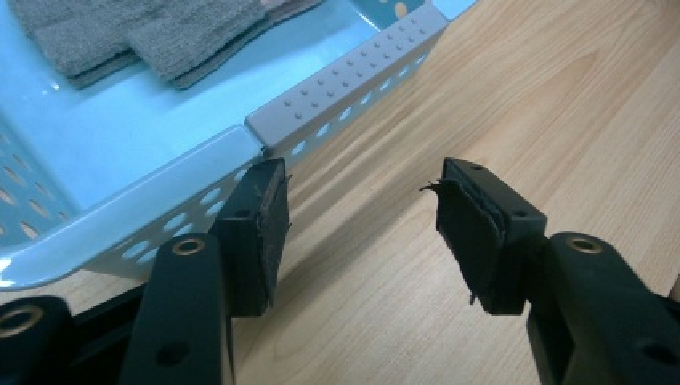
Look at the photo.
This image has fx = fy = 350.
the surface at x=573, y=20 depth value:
0.264 m
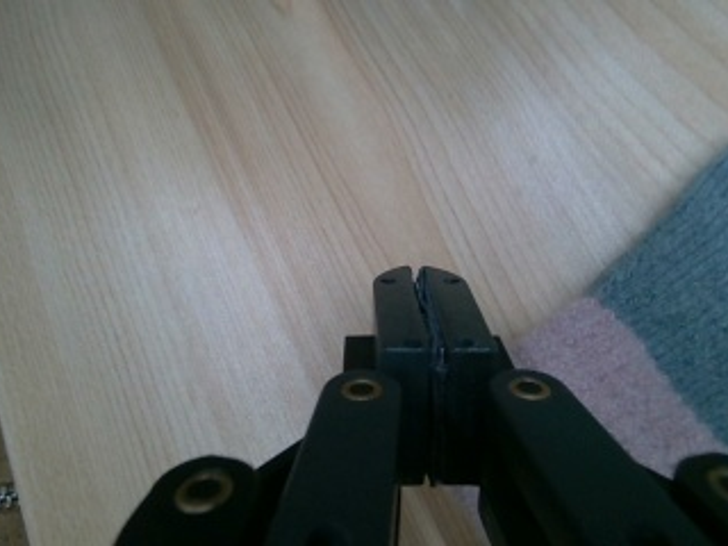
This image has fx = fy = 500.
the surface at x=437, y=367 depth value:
0.077 m
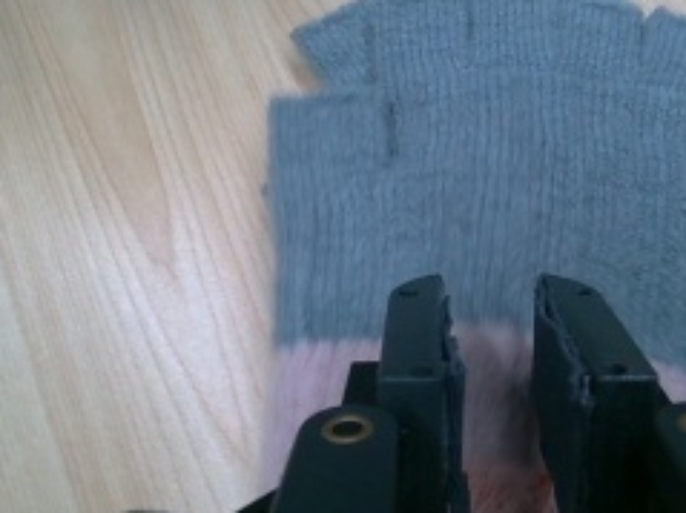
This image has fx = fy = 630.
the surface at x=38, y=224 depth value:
0.178 m
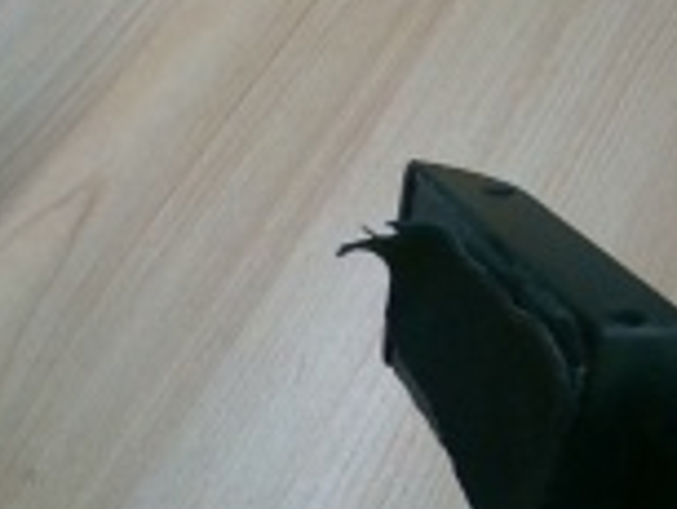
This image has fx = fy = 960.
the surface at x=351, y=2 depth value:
0.237 m
